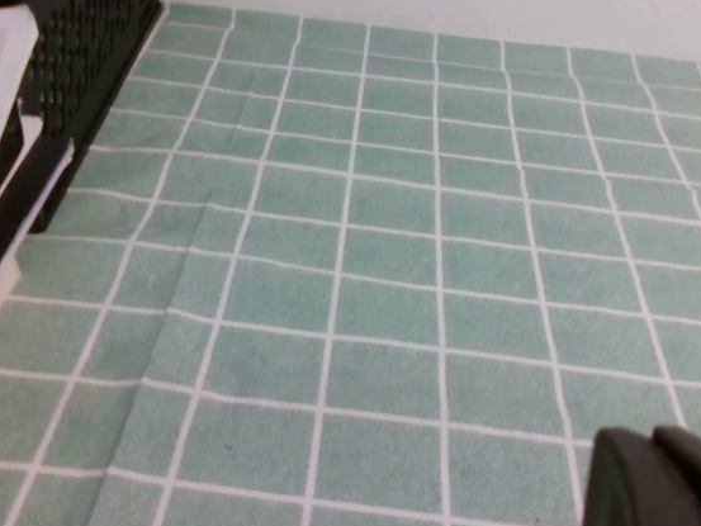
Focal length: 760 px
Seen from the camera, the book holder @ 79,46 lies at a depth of 0.359 m.
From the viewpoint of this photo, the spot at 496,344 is 0.322 m away.
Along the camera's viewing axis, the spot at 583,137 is 0.447 m out.
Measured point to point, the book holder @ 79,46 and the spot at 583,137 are 0.277 m apart.
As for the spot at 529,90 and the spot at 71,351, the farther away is the spot at 529,90.
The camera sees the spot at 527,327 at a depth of 0.331 m.
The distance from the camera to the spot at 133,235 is 0.344 m.
